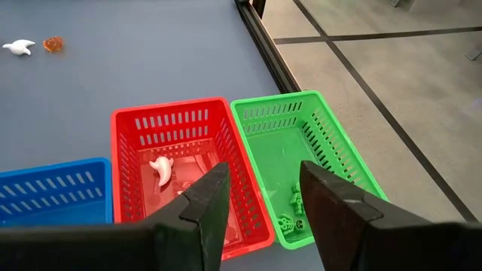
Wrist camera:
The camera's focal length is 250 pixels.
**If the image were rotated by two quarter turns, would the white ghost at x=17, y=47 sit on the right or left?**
Right.

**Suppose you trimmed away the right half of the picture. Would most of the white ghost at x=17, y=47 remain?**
Yes.

